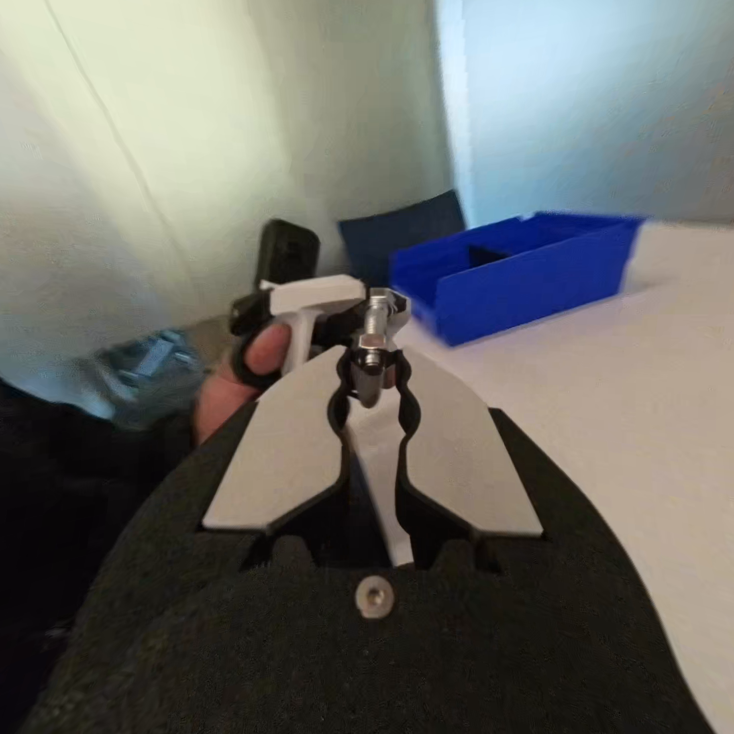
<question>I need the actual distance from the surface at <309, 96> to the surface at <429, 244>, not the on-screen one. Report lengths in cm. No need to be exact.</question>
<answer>93 cm</answer>
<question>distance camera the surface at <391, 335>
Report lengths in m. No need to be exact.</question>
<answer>0.15 m</answer>
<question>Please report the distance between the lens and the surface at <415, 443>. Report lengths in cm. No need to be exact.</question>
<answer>8 cm</answer>
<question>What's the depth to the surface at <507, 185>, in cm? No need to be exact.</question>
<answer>108 cm</answer>
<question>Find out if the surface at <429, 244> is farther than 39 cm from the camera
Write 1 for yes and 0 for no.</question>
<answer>1</answer>
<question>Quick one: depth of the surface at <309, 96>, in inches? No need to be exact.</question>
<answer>43 in</answer>
